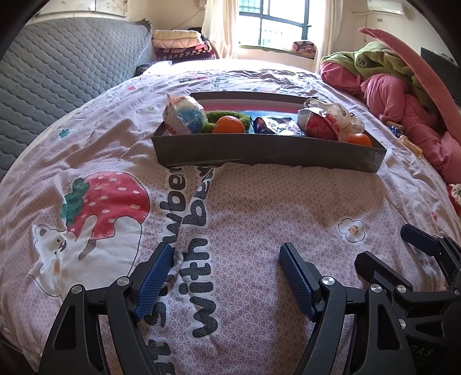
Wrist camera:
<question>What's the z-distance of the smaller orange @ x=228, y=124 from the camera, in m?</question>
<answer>0.173 m</answer>
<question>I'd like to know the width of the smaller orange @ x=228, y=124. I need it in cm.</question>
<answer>2.9 cm</answer>
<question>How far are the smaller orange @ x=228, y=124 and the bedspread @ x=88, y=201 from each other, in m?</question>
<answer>0.163 m</answer>
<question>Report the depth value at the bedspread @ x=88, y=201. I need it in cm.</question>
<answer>13.8 cm</answer>
